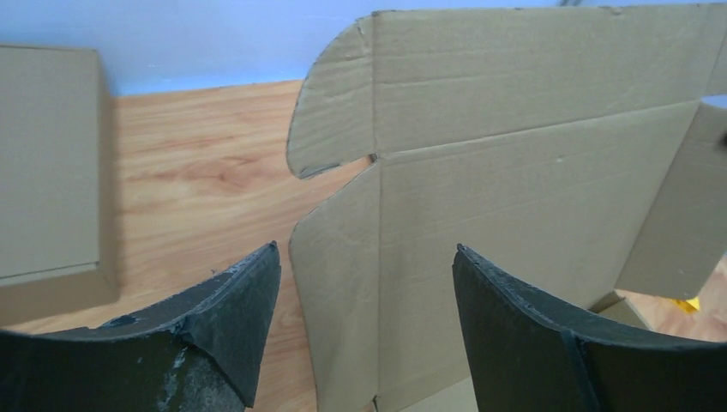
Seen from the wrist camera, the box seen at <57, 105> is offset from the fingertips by twenty-eight centimetres to the left.
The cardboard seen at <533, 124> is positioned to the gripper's right.
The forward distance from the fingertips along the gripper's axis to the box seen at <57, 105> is nineteen centimetres.
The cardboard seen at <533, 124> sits nineteen centimetres from the camera.
